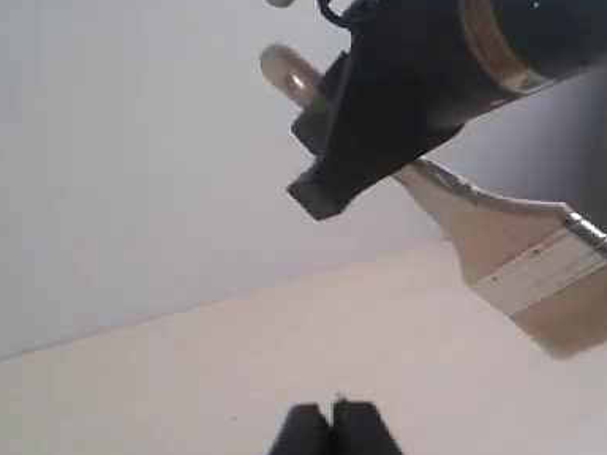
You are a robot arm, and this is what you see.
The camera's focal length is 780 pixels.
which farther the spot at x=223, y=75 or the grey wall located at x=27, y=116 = spot at x=223, y=75
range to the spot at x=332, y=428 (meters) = 0.106
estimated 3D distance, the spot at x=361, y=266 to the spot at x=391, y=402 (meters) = 0.377
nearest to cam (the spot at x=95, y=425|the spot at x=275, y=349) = spot at x=95, y=425
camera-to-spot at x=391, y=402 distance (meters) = 0.633
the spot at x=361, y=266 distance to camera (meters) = 0.998
